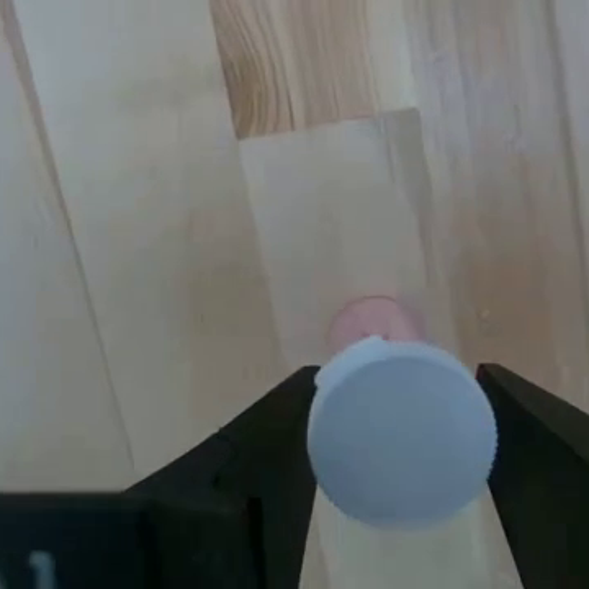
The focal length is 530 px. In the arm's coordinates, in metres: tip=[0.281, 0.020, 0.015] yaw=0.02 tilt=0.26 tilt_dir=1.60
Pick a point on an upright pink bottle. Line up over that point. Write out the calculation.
Upright pink bottle: pixel (373, 319)
Going straight down, the gripper lands at: (402, 386)
Gap right in the image ≈ -0.005 m
Gap up in the image ≈ 0.011 m
Image right, in the arm's axes = (cos(yaw), sin(yaw)) = (cos(0.02), sin(0.02)) = (1.000, 0.020)
Image up, in the arm's axes = (-sin(yaw), cos(yaw)) = (-0.020, 1.000)
Move = gap right × image right + gap up × image up = -0.005 × (1.000, 0.020) + 0.011 × (-0.020, 1.000) = (-0.005, 0.011) m
Goal = tip + move = (0.281, 0.020) + (-0.005, 0.011) = (0.276, 0.031) m
Distance to move = √((-0.005)² + 0.011²) = 0.012 m
Lined up before the move (within 0.02 m)? 0.012 < 0.02, so yes
